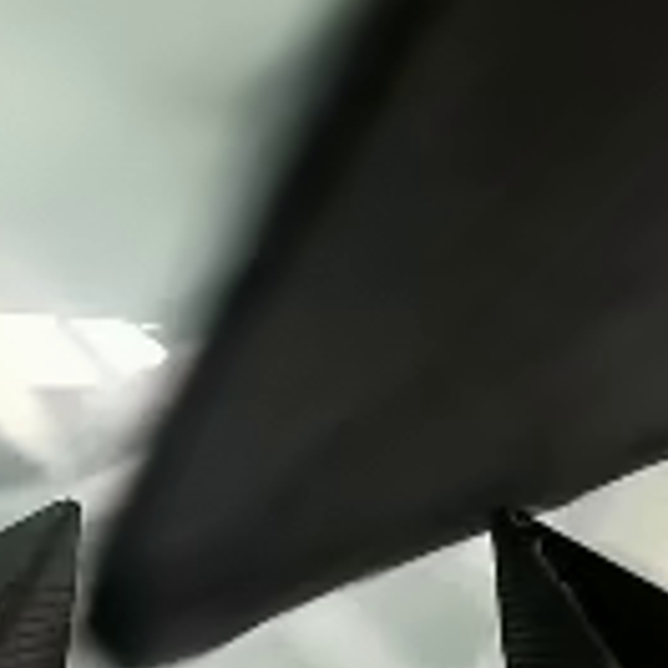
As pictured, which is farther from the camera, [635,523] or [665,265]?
[635,523]

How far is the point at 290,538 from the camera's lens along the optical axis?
23.5 centimetres

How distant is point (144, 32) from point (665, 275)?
17.3cm

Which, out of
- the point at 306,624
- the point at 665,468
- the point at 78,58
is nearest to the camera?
the point at 78,58

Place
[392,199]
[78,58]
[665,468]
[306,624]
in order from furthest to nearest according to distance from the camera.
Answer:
[665,468] > [306,624] > [392,199] > [78,58]

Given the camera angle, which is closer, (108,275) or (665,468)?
(108,275)

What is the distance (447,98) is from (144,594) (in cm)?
9.9

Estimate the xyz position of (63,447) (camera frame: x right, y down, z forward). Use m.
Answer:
(-0.039, 0.016, 0.173)

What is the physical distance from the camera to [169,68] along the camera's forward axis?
145 millimetres

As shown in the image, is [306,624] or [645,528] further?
[645,528]

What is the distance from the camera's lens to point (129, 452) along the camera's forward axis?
184 mm

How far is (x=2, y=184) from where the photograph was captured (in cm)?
13.9

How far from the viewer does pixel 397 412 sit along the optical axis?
0.766 feet

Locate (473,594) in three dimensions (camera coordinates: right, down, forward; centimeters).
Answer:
(3.7, 6.9, 32.4)

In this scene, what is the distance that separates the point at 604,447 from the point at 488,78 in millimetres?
159

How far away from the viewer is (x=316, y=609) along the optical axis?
26.4 centimetres

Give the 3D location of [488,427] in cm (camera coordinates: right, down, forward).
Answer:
(3.4, 2.0, 26.6)

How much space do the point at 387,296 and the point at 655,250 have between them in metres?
0.088

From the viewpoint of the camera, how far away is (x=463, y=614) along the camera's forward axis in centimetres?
32.8

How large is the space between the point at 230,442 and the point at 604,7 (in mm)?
94

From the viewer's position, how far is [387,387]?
0.741 feet

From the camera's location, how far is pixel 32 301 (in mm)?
153

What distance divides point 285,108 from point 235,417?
57 mm
